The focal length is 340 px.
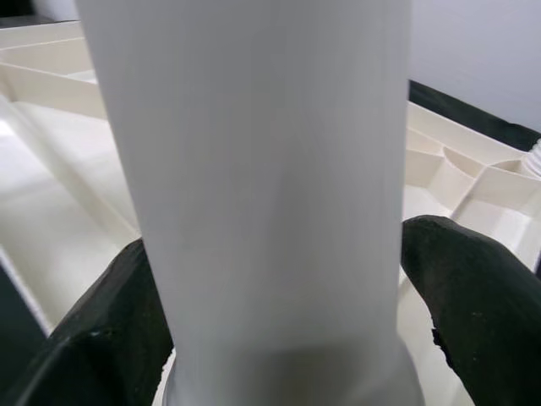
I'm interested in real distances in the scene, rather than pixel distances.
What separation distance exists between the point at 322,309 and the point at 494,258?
3.5 centimetres

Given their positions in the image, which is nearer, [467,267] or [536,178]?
[467,267]

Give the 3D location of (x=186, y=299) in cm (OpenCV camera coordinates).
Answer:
(-1.4, 1.7, 5.6)

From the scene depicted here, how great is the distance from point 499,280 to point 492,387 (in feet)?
0.066

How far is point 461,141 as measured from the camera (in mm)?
258

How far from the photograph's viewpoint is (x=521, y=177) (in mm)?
228

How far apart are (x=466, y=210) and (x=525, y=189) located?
0.042 metres

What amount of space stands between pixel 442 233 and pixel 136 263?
64 mm

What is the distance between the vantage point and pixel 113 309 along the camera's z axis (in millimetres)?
61

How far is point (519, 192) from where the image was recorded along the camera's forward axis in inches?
9.05

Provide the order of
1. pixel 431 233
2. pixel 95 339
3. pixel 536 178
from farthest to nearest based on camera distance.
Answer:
1. pixel 536 178
2. pixel 431 233
3. pixel 95 339

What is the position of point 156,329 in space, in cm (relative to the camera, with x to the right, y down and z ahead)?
(-2.4, 2.7, 7.1)

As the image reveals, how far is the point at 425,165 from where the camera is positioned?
0.817ft

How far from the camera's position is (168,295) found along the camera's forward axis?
6.1cm

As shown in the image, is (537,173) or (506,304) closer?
(506,304)

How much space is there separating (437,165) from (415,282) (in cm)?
17.7

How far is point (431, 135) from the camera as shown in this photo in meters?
0.267

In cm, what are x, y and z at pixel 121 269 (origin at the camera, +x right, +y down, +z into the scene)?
(-2.8, 1.4, 6.5)

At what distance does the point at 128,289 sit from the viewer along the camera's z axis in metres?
0.064

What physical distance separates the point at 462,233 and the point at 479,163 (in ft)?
0.675

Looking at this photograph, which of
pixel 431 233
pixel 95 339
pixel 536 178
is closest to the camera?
pixel 95 339

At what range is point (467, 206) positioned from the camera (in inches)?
9.11

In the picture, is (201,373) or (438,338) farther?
(438,338)
